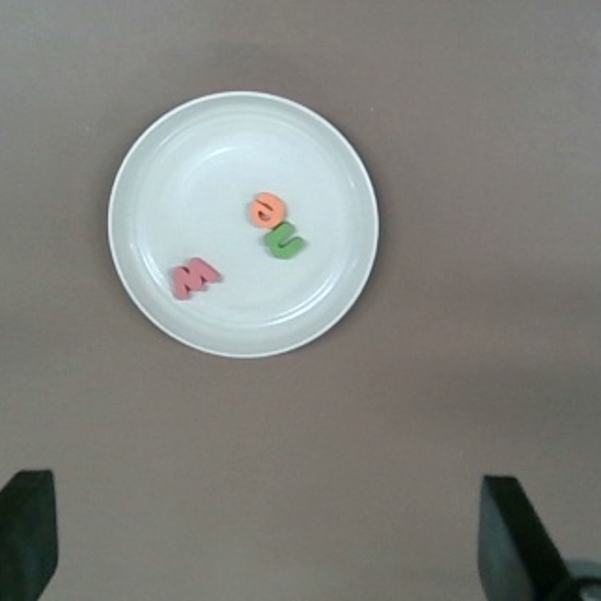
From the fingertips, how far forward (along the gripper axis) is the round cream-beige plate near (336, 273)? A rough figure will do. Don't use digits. Thirty-nine centimetres.
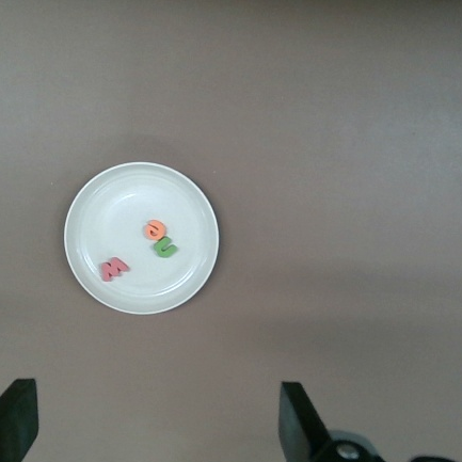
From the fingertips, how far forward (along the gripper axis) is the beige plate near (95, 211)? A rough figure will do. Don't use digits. Thirty-nine centimetres.
